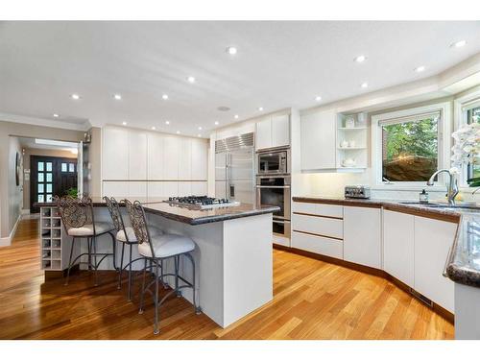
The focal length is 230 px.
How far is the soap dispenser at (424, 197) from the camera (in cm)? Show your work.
Edge pixels: (423, 189), (423, 203)
Physical size ≈ 16.9 cm
Size in pixels = 203 - 189 = 14 px
Depth = focal length × physical size / size in pixels = 230 × 16.9 / 14 = 277.6 cm
